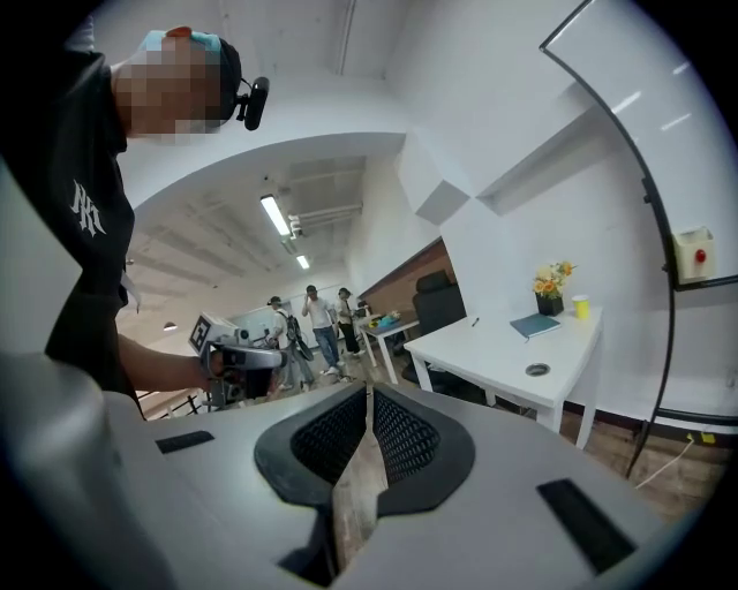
If you stretched a string from pixel [492, 327] straight to pixel [234, 302], how long would it be?
A: 5.90 meters
B: 4.02 meters

A

What is the distance between the camera and pixel [235, 278]?
A: 4.52 meters
B: 2.35 meters
C: 8.67 meters
D: 16.65 meters

A

how far away is pixel [492, 327] from the camera in this shot
A: 2.33 meters
B: 0.74 meters
C: 4.11 meters
D: 1.31 meters

B

Does the camera see pixel [346, 318] from a shorter distance than pixel [273, 216]?
A: No
B: Yes

A

How far from the camera would you say pixel [234, 302] is?
A: 7.38 meters
B: 4.38 meters
C: 12.41 meters

B

How far off is pixel [436, 326] from whoever took this picture?
A: 0.89 meters
B: 1.50 meters

B

